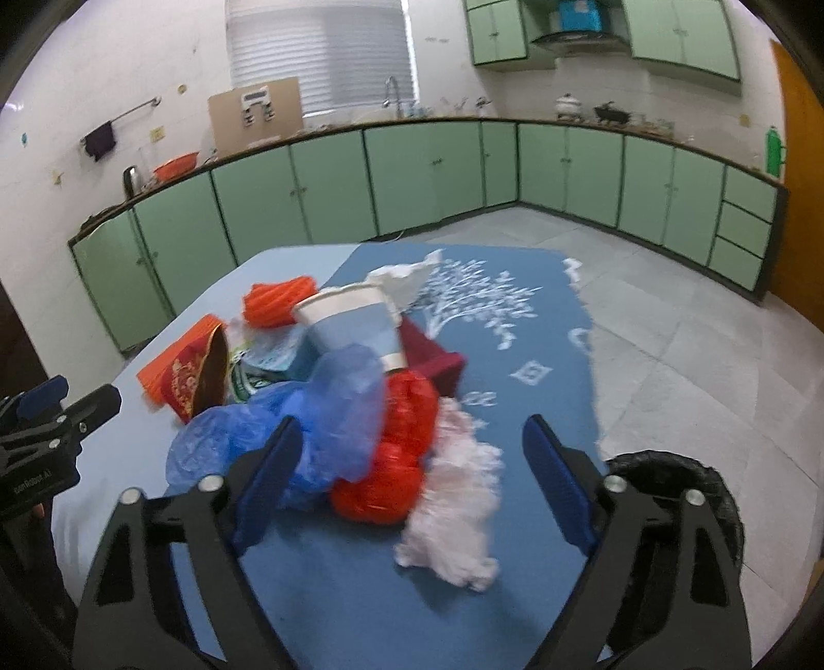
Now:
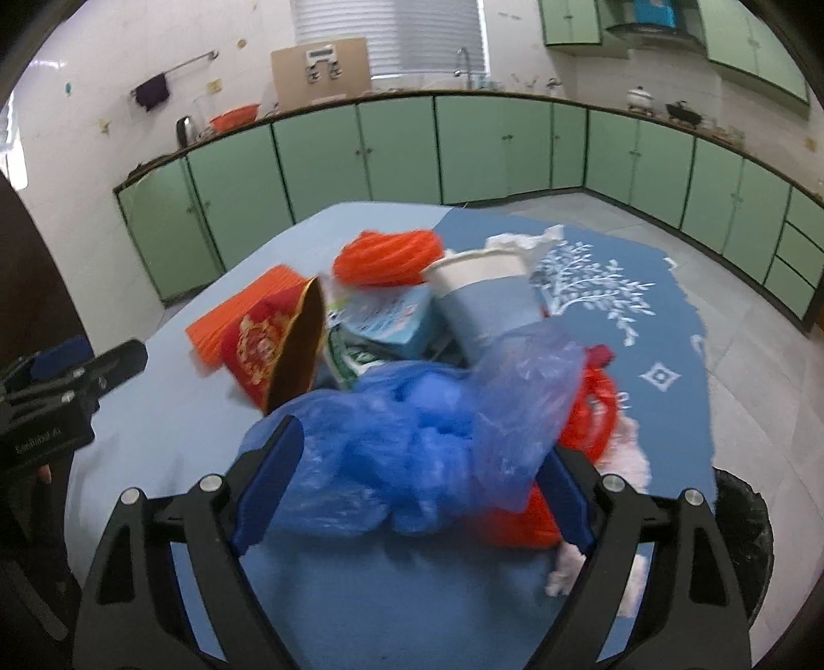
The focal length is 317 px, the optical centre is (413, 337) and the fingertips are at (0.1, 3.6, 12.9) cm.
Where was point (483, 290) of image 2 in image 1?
[339, 321]
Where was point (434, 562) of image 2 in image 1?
[312, 538]
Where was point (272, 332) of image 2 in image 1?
[194, 370]
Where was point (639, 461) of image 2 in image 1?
[474, 448]
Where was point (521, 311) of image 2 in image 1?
[376, 334]
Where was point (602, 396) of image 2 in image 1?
[416, 395]
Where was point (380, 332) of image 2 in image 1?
[271, 363]
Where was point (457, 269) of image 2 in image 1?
[315, 307]
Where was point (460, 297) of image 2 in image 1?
[318, 329]
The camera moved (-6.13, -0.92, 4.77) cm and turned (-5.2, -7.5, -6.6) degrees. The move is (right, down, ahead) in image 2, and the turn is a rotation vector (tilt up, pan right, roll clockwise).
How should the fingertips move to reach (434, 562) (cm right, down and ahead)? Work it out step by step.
In image 1: (312, 538)
Lens distortion: too large to triangulate
Depth ~ 12.3 cm
Right of the camera ~ 1.0 cm
Down from the camera ~ 10.8 cm
From the fingertips = (right, down, depth) - fingertips = (1.0, 10.8, 12.3) - (0.1, 3.6, 12.9) = (0.9, 7.2, -0.6) cm
Would closing now pinch that exact spot? no
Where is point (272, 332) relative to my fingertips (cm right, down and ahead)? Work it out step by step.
In image 1: (194, 370)
Lens distortion: too large to triangulate
Depth ~ 19.5 cm
Right of the camera ~ -9.4 cm
Down from the camera ~ -0.3 cm
From the fingertips = (right, down, depth) - fingertips = (-9.4, -0.3, 19.5) - (0.1, 3.6, 12.9) = (-9.5, -3.9, 6.6) cm
Would closing now pinch that exact spot? no
